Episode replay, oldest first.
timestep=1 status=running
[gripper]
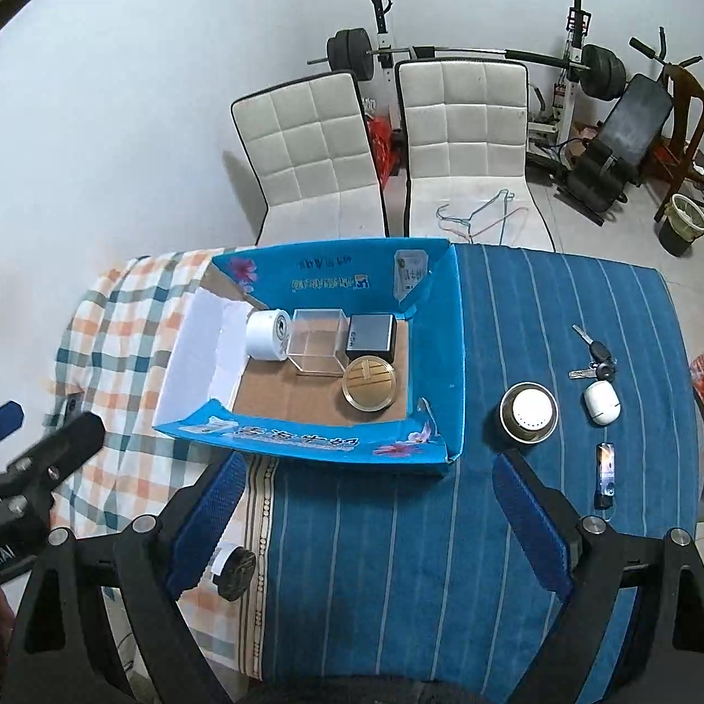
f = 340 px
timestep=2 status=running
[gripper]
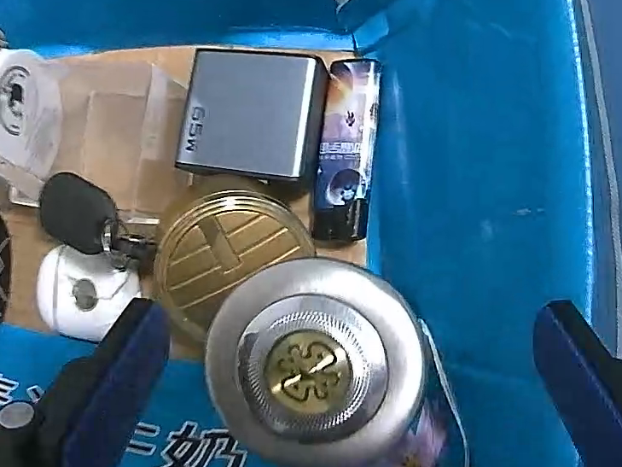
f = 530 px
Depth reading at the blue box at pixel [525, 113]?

The camera sees the blue box at pixel [525, 113] at a depth of 14.6 cm.

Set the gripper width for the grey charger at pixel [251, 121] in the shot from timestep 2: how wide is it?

Side to side, the width of the grey charger at pixel [251, 121] in the shot from timestep 2 is about 5.9 cm.

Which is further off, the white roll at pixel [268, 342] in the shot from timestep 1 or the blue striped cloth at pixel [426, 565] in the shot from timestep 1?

Depth comparison of the white roll at pixel [268, 342] in the shot from timestep 1 and the blue striped cloth at pixel [426, 565] in the shot from timestep 1: the farther is the white roll.

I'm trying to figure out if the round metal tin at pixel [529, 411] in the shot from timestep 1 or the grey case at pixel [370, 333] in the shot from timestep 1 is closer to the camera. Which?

Of the round metal tin at pixel [529, 411] in the shot from timestep 1 and the grey case at pixel [370, 333] in the shot from timestep 1, nearest the camera position is the round metal tin.

